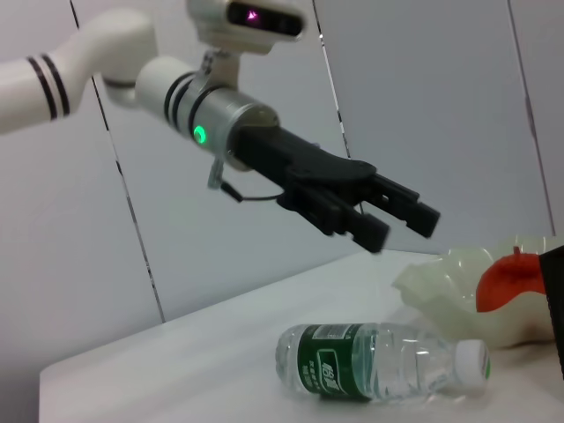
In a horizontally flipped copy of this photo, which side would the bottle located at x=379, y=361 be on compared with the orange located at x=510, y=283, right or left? right
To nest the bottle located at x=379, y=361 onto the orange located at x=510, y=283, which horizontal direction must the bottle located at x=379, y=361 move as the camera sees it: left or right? right
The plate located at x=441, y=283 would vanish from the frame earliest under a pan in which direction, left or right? left
